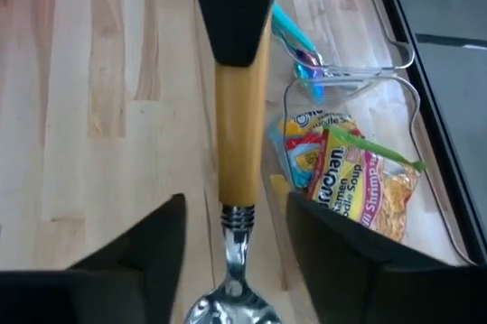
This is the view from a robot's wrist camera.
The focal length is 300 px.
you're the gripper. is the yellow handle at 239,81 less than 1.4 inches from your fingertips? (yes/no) no
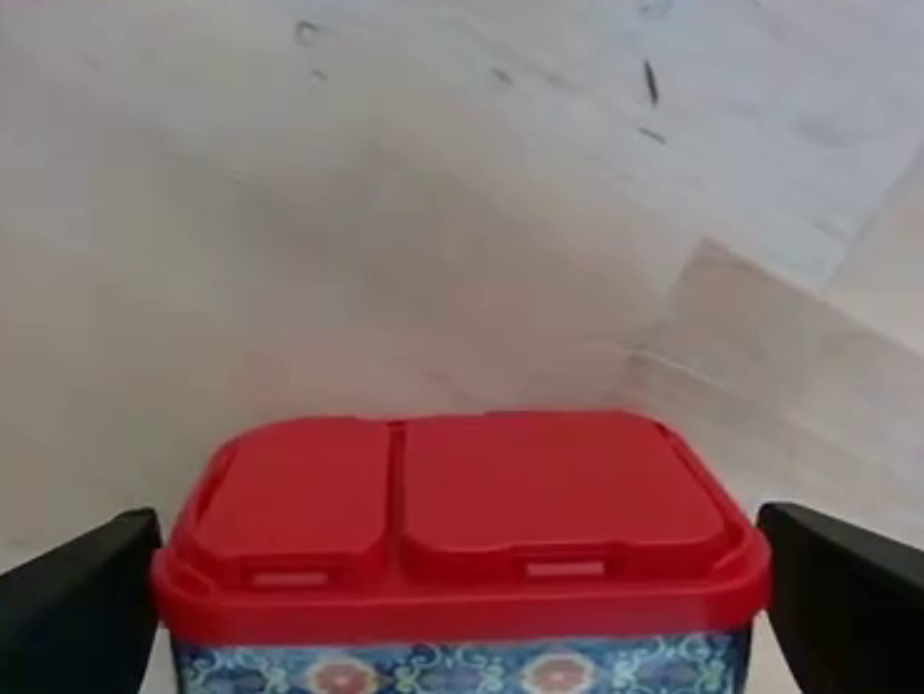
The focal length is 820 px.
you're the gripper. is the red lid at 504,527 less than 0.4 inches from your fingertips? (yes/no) no
